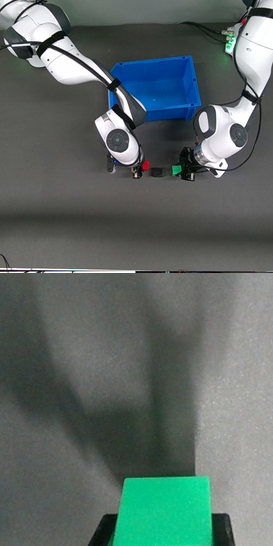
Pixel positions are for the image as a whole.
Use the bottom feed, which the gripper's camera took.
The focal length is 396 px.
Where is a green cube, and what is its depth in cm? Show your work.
Pixel: (162, 540)
Edges: (113, 542), (212, 539)
Size in the image = √((212 - 113)² + (542 - 539)²) = 99 px
True size ≈ 3.4 cm
Depth = focal length × true size / size in the image = 396 × 3.4 / 99 = 13.6 cm
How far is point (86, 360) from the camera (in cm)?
15.2
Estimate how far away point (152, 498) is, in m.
0.151
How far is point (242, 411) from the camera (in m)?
0.173
